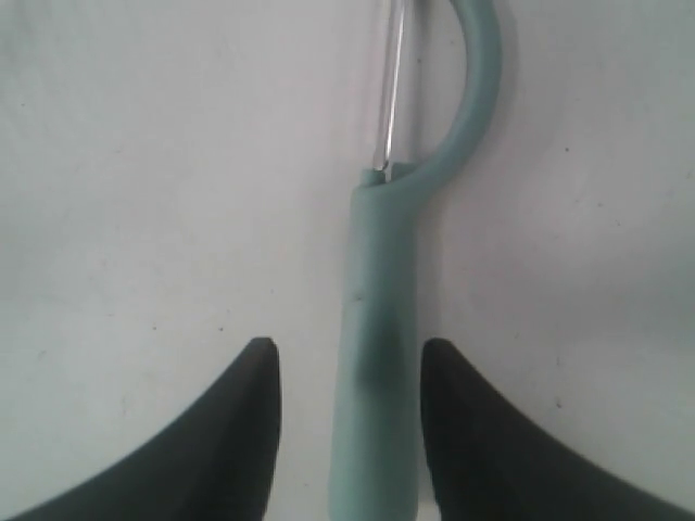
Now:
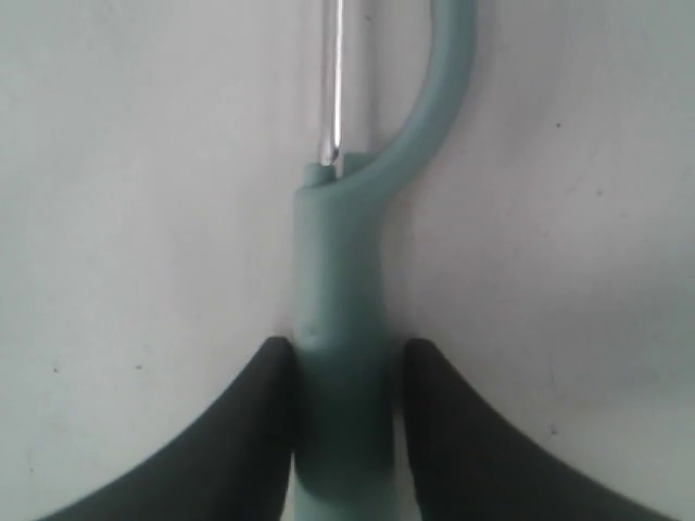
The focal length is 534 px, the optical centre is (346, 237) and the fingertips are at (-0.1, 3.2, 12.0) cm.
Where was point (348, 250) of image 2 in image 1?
[391, 237]
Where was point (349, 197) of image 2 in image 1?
[395, 195]
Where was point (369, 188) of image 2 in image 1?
[411, 189]
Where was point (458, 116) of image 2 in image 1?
[484, 140]
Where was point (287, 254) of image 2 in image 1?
[341, 245]
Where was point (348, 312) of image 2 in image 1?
[388, 288]
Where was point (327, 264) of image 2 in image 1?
[375, 248]
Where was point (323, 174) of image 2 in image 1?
[375, 177]
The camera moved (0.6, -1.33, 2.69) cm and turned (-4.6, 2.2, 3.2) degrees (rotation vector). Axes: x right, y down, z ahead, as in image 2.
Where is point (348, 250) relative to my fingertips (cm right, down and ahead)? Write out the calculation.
Match in image 1: (391, 237)
Lens distortion: small
With the camera's turn undone = (391, 237) rotated by (4.6, -2.2, -3.2) degrees = (369, 192)
Disparity in y = 192 - 250 = -58 px
Pixels from centre = 192 - 237 = -45 px
Depth = (focal length × move down - pixels from centre × move ahead) / disparity = (534 × (-1.33) - (-45) × 2.69) / (-58) = (-710.22 - (-121.05)) / (-58) = -589.17 / (-58) = 10.2 cm
Right of the camera = (x - centre x) × depth / focal length = (348 - 346) × 10.2 / 534 = 0.0 cm
Down from the camera = (y - centre y) × depth / focal length = (250 - 237) × 10.2 / 534 = 0.2 cm
From the fingertips = (right, down, depth) - fingertips = (0.0, 0.2, 10.2) - (-0.1, 3.2, 12.0) = (0.1, -3.0, -1.8) cm
Would closing now pinch that exact spot? no
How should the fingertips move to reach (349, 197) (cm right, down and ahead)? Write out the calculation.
Match in image 1: (395, 195)
Lens distortion: small
With the camera's turn undone = (395, 195) rotated by (4.6, -2.2, -3.2) degrees = (371, 150)
Disparity in y = 150 - 197 = -47 px
Pixels from centre = 150 - 237 = -87 px
Depth = (focal length × move down - pixels from centre × move ahead) / disparity = (534 × (-1.33) - (-87) × 2.69) / (-47) = (-710.22 - (-234.03)) / (-47) = -476.19 / (-47) = 10.1 cm
Right of the camera = (x - centre x) × depth / focal length = (349 - 346) × 10.1 / 534 = 0.1 cm
Down from the camera = (y - centre y) × depth / focal length = (197 - 237) × 10.1 / 534 = -0.8 cm
From the fingertips = (right, down, depth) - fingertips = (0.1, -0.8, 10.1) - (-0.1, 3.2, 12.0) = (0.2, -4.0, -1.9) cm
Would closing now pinch that exact spot? no
